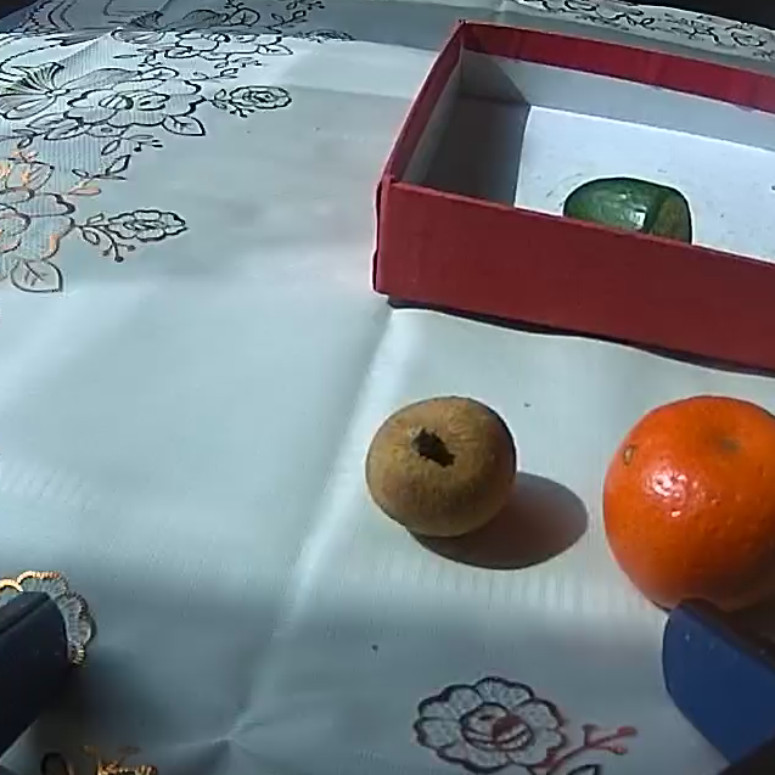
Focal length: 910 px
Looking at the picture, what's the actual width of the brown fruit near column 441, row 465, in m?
0.029

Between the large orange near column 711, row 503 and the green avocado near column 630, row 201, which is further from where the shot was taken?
green avocado

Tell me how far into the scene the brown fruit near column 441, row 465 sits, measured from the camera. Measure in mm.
169

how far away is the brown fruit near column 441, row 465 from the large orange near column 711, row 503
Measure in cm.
5.1

